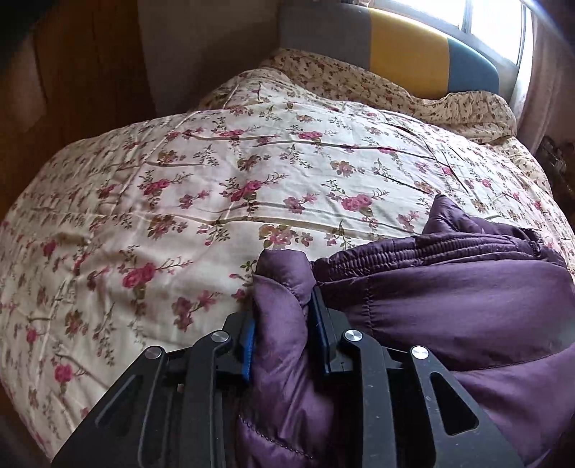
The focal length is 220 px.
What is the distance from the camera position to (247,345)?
7.5 cm

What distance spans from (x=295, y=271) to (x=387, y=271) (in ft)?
0.175

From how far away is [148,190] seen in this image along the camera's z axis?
0.189 meters

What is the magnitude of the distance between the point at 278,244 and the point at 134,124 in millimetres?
420

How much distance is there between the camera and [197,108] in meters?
0.561

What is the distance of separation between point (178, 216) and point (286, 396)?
158 millimetres

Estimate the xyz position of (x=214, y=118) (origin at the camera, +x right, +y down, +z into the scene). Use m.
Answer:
(-0.106, -0.177, 0.275)

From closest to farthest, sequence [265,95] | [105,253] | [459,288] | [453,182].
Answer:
[459,288], [105,253], [453,182], [265,95]

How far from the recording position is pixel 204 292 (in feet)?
0.427

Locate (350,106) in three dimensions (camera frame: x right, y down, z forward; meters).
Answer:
(0.168, -0.352, 0.491)

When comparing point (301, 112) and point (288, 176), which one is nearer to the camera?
point (288, 176)

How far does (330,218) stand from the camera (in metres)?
0.171

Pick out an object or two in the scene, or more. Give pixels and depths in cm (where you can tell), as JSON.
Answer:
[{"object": "blown-out window", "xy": [492, 32]}, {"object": "purple puffer jacket", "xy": [449, 306], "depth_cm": 9.8}]

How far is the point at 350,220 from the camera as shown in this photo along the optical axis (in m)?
0.172

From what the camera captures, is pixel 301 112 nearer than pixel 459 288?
No

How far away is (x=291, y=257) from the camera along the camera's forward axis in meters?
0.120

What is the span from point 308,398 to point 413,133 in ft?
1.271

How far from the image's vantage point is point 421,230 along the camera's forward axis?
0.552 ft
